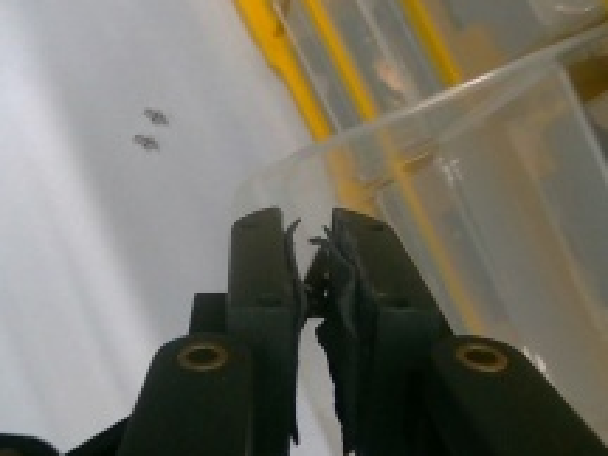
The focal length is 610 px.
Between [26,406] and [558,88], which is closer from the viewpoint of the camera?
[558,88]

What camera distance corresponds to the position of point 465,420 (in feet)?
0.208

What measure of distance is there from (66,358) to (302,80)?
245 millimetres

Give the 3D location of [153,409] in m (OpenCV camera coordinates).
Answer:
(-0.016, 0.019, 0.062)

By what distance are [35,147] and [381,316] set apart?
389 mm

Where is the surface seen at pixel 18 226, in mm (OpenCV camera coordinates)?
(-194, -1, 402)

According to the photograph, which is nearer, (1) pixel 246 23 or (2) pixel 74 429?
(2) pixel 74 429

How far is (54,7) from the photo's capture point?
0.419m

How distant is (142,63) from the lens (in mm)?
424

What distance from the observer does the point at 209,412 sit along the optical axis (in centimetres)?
6.2

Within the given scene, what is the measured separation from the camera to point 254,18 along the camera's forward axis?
0.415 meters

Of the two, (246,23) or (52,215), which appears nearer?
(52,215)

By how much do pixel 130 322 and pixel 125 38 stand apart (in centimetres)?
19.8

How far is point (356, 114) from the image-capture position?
0.327 metres

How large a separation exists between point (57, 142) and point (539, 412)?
0.404 metres

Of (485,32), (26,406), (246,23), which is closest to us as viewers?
(485,32)

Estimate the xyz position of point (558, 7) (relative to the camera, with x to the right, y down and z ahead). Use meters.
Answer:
(0.062, -0.054, 0.157)

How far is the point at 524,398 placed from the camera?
68 mm

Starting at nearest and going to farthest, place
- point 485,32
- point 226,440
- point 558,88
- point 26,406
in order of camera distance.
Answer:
point 226,440 < point 558,88 < point 485,32 < point 26,406

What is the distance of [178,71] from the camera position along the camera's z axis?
428 mm

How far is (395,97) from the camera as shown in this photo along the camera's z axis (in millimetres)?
281

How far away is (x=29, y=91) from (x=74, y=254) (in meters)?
0.117
